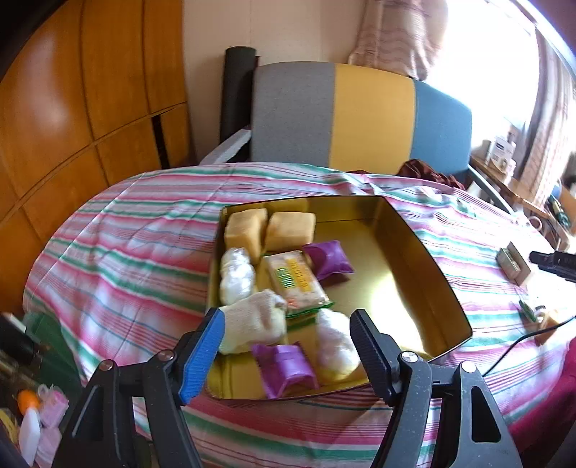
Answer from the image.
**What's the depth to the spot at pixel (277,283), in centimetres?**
Approximately 26.3 cm

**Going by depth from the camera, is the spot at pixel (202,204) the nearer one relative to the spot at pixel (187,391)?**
No

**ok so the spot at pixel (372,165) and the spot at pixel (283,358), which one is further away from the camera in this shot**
The spot at pixel (372,165)

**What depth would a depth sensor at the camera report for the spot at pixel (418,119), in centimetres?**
Approximately 75.0 cm

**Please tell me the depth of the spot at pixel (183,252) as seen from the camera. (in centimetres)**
Approximately 33.5 cm

